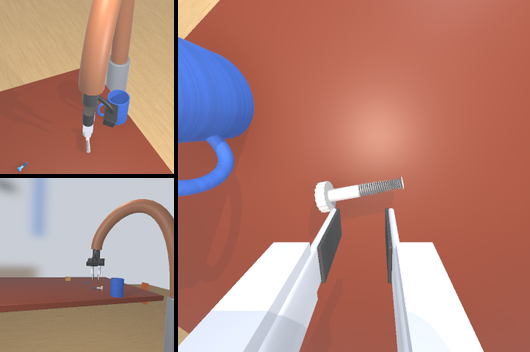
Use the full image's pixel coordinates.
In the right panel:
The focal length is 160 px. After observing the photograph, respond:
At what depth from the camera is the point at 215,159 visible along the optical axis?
0.184 meters

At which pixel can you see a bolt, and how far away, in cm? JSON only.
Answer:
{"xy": [349, 192], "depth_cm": 15.0}

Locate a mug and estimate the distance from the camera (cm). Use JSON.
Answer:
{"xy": [190, 106], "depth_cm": 11.5}

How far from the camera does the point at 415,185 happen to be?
0.158 m

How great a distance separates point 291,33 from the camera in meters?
0.139

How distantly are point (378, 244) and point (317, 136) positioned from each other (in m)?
0.133

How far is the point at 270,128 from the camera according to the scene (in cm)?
16.5

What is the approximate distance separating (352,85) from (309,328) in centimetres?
31.5

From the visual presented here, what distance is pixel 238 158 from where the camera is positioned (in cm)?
18.0

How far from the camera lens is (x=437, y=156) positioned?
0.479ft

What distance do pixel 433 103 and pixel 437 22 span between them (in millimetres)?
58

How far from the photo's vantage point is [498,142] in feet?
0.437

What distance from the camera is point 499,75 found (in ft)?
0.391

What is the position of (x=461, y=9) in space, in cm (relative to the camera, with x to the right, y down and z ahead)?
(8.1, -12.5, 11.3)

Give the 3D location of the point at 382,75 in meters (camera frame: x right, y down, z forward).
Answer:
(0.025, -0.084, 0.136)

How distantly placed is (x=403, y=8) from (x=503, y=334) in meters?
0.394
